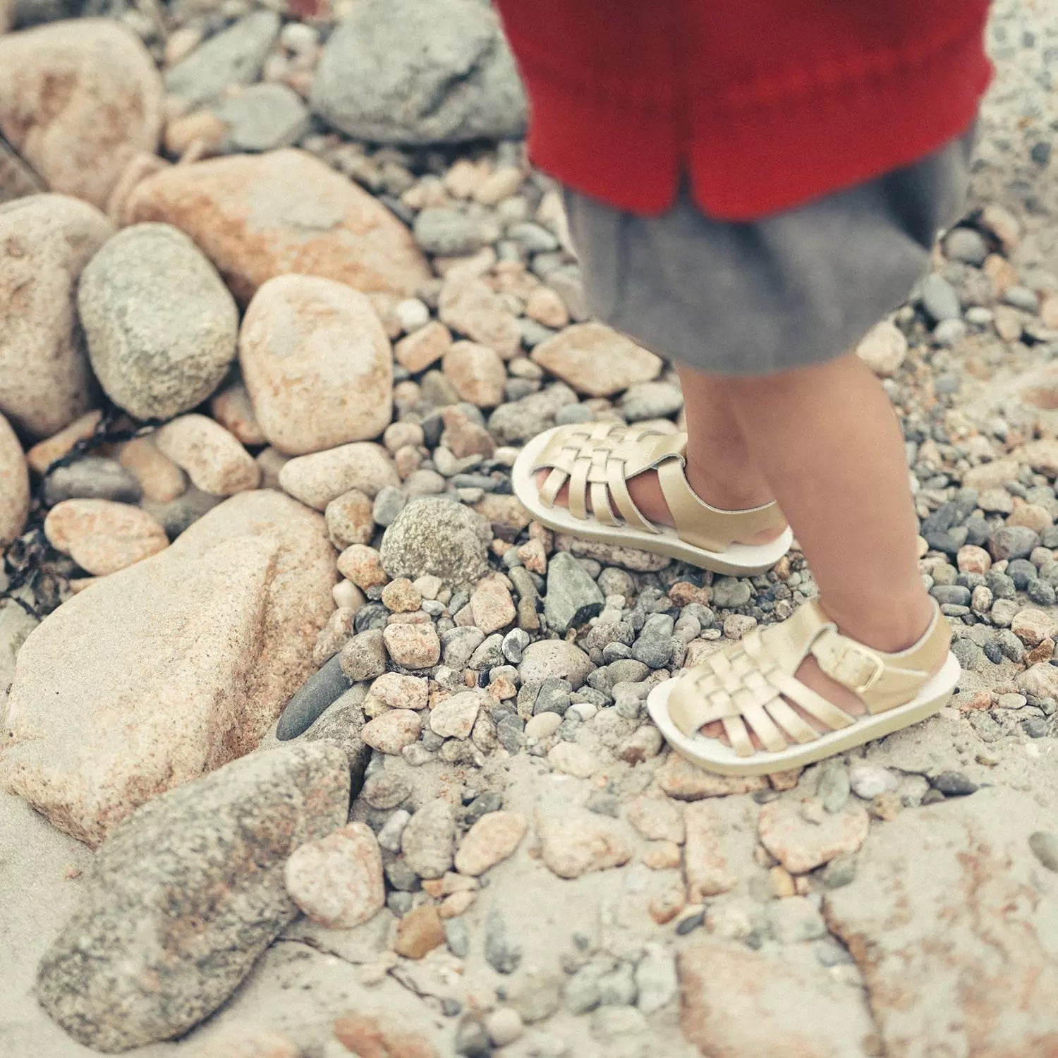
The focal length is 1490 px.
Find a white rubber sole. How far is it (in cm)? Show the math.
Pixel: (805, 751)
Endpoints: (674, 749), (943, 707)
Apparent span = sqrt((943 - 674)**2 + (749 - 707)**2) = 272 px
Real span ~ 12.9 cm
Depth = focal length * real span / apparent span = 1490 * 12.9 / 272 = 70.7 cm
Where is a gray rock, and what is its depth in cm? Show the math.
Pixel: (156, 321)
Endpoints: (137, 224), (175, 415)
Apparent span = sqrt((175 - 137)**2 + (415 - 224)**2) = 195 px
Real span ~ 12.3 cm
Depth = focal length * real span / apparent span = 1490 * 12.3 / 195 = 94.0 cm
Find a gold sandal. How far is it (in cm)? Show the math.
Pixel: (774, 687)
Endpoints: (655, 723), (958, 666)
Apparent span = sqrt((958 - 655)**2 + (723 - 666)**2) = 308 px
Real span ~ 14.6 cm
Depth = focal length * real span / apparent span = 1490 * 14.6 / 308 = 70.6 cm
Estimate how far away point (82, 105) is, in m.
1.116
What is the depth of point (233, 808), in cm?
68.8
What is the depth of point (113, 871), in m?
0.680
